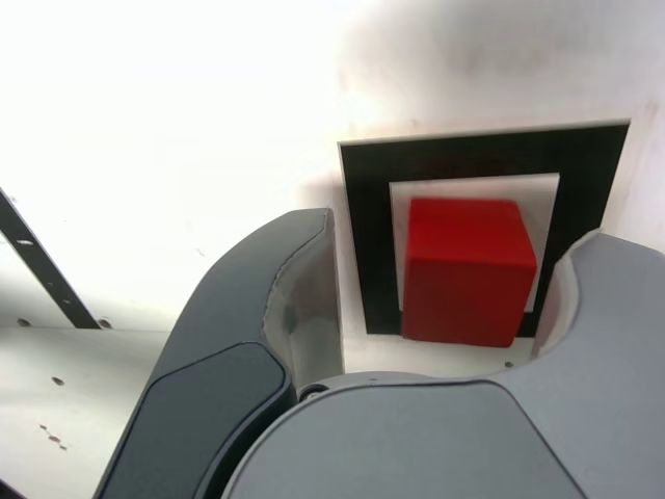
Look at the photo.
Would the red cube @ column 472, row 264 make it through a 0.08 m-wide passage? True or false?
True
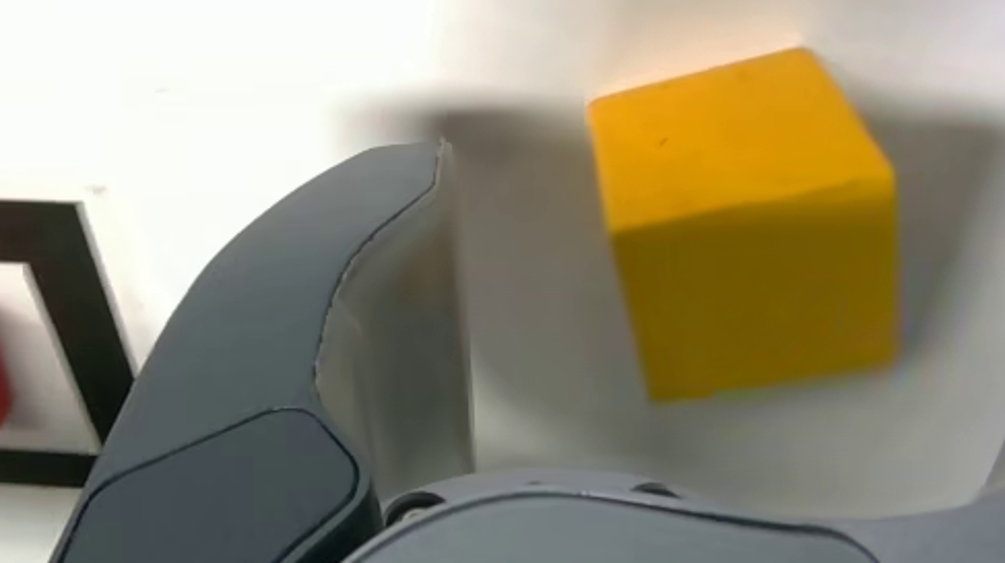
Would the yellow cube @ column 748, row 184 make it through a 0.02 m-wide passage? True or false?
False
